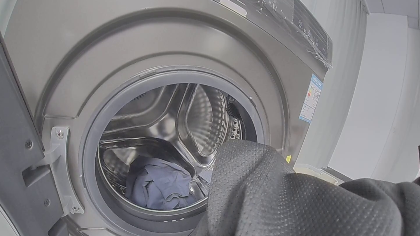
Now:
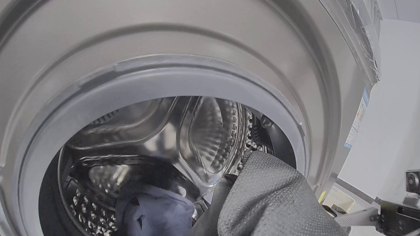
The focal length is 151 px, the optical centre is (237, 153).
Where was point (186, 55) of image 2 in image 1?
[185, 65]
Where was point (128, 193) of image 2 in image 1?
[137, 167]
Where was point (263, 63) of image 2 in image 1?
[223, 66]
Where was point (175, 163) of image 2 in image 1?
[174, 145]
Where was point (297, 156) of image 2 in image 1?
[253, 120]
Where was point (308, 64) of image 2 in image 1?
[253, 63]
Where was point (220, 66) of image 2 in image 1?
[200, 69]
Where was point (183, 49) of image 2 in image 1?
[183, 63]
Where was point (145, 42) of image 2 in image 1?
[167, 60]
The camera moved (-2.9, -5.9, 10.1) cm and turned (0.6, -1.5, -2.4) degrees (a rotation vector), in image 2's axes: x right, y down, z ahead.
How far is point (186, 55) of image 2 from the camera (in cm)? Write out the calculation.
Match in image 1: (185, 65)
Lens distortion: too large to triangulate
Depth ≈ 7.3 cm
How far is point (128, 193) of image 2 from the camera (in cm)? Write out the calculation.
Match in image 1: (137, 167)
Lens distortion: too large to triangulate
Depth ≈ 29.3 cm
